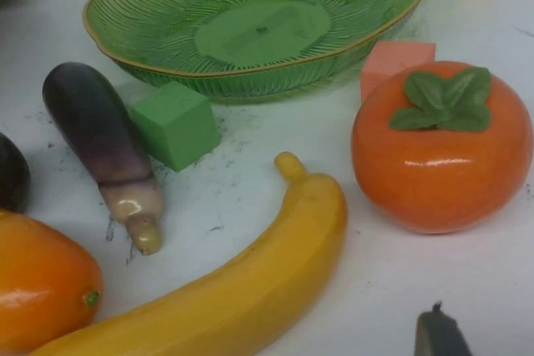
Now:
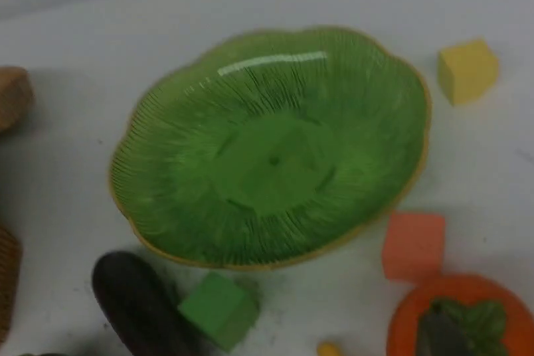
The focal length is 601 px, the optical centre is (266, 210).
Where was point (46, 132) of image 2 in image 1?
[35, 5]
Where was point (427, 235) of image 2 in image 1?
[412, 59]
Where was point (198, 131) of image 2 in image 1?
[189, 2]
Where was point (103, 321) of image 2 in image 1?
[49, 141]
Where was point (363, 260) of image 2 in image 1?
[340, 104]
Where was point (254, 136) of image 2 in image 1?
[246, 12]
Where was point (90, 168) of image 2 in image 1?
[71, 30]
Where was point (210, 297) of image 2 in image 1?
[168, 99]
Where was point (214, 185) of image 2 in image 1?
[196, 45]
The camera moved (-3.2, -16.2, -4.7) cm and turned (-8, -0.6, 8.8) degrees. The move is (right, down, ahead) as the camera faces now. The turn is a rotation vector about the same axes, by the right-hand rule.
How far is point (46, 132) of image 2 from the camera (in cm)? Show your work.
Match in image 1: (35, 5)
Lens distortion: small
Without the rotation = (35, 5) rotated by (8, 0.6, -8.8) degrees = (-7, -52)
Parallax in y = -52 - 132 = -184 px
Pixels from centre = -52 - 210 = -262 px
Depth = (focal length * move down - pixels from centre * move ahead) / parallax = (601 * (-16.2) - (-262) * (-4.7)) / (-184) = (-9736.2 - 1231.4) / (-184) = -10967.6 / (-184) = 59.6 cm
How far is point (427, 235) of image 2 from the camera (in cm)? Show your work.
Match in image 1: (412, 59)
Lens distortion: small
Without the rotation = (412, 59) rotated by (8, 0.6, -8.8) degrees = (393, -57)
Parallax in y = -57 - 235 = -292 px
Pixels from centre = -57 - 210 = -267 px
Depth = (focal length * move down - pixels from centre * move ahead) / parallax = (601 * (-16.2) - (-267) * (-4.7)) / (-292) = (-9736.2 - 1254.9) / (-292) = -10991.1 / (-292) = 37.6 cm
